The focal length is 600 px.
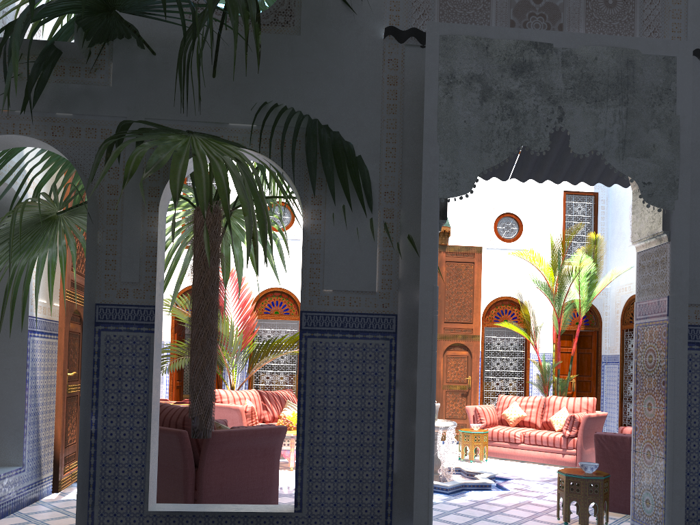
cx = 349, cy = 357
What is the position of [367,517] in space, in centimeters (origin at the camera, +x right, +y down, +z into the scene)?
(8, 78, 289)

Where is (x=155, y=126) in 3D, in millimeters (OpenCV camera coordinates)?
(-866, -1025, 2665)

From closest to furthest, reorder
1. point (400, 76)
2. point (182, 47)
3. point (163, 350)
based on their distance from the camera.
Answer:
point (182, 47)
point (400, 76)
point (163, 350)

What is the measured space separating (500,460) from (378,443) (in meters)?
3.83

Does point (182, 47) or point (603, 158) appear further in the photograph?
point (603, 158)

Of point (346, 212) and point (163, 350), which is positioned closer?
point (346, 212)

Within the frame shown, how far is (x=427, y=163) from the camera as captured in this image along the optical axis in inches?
105

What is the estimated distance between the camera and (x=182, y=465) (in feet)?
11.3

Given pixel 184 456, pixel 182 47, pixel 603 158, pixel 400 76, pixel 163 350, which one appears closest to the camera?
pixel 182 47

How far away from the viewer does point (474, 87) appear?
8.76 ft

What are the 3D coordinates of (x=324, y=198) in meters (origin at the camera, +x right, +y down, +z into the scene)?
(-0.12, -0.77, 2.91)

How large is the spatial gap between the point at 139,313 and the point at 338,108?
1376mm

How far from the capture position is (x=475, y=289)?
7.62m

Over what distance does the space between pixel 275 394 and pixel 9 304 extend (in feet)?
10.5

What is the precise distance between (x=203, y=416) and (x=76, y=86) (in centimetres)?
171

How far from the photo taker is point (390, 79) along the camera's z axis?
294cm

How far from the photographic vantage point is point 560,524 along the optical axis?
368 cm

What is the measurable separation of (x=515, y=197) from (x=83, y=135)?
19.9ft

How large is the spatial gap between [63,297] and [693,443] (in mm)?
3845

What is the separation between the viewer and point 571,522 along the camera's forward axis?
374cm

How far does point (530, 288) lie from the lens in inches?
305

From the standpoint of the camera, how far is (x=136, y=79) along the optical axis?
9.31 ft

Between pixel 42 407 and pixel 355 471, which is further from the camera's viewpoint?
pixel 42 407
